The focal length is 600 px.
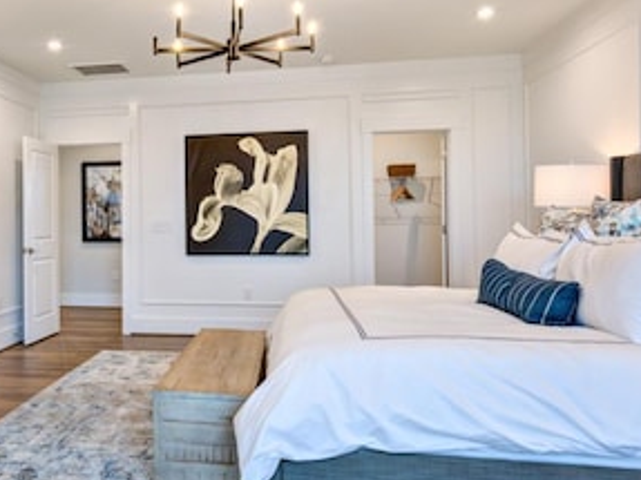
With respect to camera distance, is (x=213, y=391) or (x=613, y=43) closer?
(x=213, y=391)

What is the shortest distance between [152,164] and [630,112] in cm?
400

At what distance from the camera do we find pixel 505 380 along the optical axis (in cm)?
207

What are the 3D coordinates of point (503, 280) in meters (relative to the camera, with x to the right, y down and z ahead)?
(0.83, 0.19, 3.16)

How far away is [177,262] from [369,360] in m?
4.29

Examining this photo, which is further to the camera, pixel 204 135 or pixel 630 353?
pixel 204 135

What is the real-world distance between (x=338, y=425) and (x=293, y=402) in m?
0.16

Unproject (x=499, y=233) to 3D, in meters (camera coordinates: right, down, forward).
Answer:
(1.58, -0.08, 6.17)

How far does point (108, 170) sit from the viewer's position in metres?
7.92

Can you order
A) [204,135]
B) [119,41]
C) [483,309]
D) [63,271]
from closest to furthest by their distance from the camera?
[483,309]
[119,41]
[204,135]
[63,271]

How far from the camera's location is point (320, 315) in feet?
9.06

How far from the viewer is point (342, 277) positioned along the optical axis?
610 centimetres

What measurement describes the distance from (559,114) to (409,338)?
369 cm

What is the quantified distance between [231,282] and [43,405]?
2817 mm

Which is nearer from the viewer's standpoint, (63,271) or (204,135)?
(204,135)

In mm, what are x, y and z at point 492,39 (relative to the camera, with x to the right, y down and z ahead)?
(1368, -1714, 5468)

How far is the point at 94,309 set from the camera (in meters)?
7.63

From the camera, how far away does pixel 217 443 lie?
2380 millimetres

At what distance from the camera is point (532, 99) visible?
5.88 m

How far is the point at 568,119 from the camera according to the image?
5.13 meters

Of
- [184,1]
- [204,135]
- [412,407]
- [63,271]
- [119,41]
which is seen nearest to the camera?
[412,407]

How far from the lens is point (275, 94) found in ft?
19.7

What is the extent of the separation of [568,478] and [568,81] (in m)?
3.75
